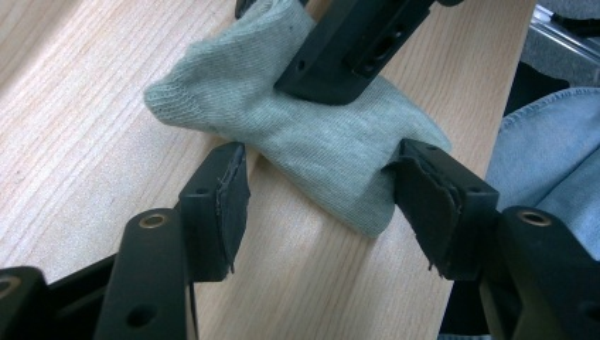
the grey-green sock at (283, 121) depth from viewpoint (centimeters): 10.7
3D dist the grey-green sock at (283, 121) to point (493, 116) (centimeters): 9.6
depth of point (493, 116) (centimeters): 13.5
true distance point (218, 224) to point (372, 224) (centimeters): 6.2
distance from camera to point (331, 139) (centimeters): 11.0
